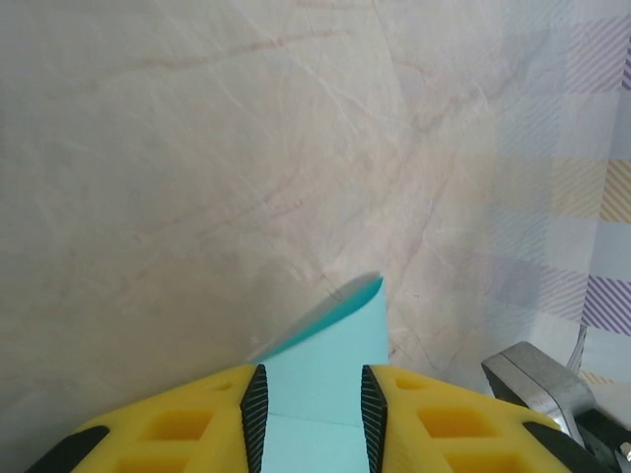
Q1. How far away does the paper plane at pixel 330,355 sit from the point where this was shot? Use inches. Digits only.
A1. 4.6

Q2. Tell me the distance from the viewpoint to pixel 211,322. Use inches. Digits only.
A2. 3.3

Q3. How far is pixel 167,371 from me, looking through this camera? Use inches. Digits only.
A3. 3.1

